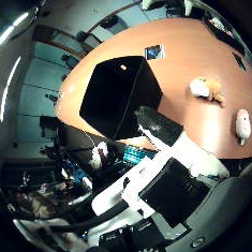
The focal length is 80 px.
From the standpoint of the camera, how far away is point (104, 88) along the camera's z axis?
1.384ft

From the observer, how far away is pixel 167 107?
1.352ft

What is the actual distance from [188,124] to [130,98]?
13.37 inches

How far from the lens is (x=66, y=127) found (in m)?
3.539

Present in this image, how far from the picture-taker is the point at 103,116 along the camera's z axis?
484 millimetres

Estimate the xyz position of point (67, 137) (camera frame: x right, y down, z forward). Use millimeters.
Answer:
(-2841, 600, 3383)

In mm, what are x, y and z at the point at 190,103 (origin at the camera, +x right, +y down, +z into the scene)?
(335, -114, 344)

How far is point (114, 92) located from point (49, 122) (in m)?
4.847

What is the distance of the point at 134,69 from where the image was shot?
29.7 centimetres

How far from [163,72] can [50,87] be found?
6.258m

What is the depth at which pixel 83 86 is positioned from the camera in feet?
3.389

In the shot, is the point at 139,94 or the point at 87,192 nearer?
the point at 139,94

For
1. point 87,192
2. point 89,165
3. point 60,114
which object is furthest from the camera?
point 60,114

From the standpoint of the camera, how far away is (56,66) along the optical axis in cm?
327.7

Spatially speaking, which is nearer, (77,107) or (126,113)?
(126,113)

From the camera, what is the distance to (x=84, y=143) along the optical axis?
96.26 inches

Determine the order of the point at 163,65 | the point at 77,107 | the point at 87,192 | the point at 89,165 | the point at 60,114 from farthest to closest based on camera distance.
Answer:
the point at 60,114 → the point at 89,165 → the point at 77,107 → the point at 87,192 → the point at 163,65

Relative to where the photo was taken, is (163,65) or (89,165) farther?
(89,165)

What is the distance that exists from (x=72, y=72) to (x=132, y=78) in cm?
230.7

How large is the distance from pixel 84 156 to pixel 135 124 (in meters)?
2.811

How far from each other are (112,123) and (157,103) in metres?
0.270

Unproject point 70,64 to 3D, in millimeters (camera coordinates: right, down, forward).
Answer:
(-1625, -1825, 1664)

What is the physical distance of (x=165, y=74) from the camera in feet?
1.366
